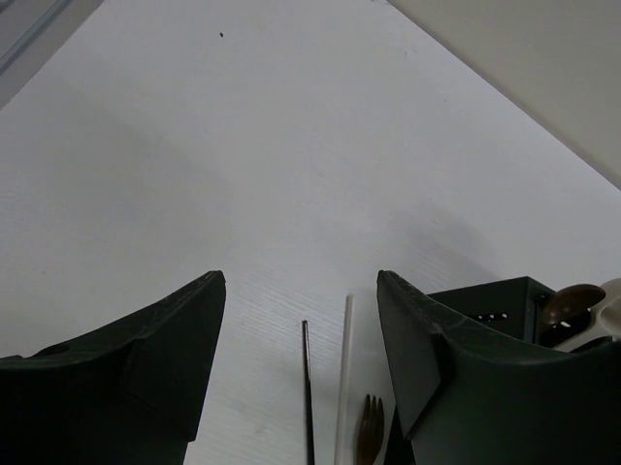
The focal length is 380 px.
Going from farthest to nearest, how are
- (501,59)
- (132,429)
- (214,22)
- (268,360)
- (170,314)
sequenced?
1. (501,59)
2. (214,22)
3. (268,360)
4. (170,314)
5. (132,429)

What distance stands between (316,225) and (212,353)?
0.246 metres

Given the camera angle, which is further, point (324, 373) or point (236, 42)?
point (236, 42)

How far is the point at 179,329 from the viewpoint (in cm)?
10.2

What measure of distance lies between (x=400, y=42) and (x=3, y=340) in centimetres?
52.0

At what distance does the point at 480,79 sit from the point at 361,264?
14.58 inches

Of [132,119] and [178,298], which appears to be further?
[132,119]

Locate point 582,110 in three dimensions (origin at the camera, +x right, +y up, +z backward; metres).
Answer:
(0.399, 0.188, -0.556)

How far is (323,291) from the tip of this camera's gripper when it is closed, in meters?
0.210

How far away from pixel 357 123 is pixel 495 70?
268 millimetres

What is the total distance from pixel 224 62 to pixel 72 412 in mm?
378

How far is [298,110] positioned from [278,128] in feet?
0.110

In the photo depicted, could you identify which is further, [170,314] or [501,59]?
[501,59]

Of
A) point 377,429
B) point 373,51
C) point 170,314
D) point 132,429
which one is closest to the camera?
point 132,429

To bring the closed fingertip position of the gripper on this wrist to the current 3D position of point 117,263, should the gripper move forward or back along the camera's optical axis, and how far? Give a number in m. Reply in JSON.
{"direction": "forward", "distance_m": 0.137}

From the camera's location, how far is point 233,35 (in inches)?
15.22

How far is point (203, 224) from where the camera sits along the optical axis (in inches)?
12.72

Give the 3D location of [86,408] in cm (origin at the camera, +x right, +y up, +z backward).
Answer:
(-3.7, -2.8, -6.1)

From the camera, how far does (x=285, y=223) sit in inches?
14.05

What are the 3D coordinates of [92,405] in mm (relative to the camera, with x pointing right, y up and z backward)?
(-37, -28, -62)

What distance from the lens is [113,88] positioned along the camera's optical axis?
31.9 centimetres

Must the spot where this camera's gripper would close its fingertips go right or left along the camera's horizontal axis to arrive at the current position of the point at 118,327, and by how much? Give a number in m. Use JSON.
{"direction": "left", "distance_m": 0.040}

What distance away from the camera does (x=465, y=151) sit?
497mm

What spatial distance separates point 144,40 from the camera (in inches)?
13.52

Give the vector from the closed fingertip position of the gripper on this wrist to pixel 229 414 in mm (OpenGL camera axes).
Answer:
(-59, -121, -144)

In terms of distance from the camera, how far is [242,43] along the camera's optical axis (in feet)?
1.276

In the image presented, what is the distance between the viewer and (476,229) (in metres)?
0.468
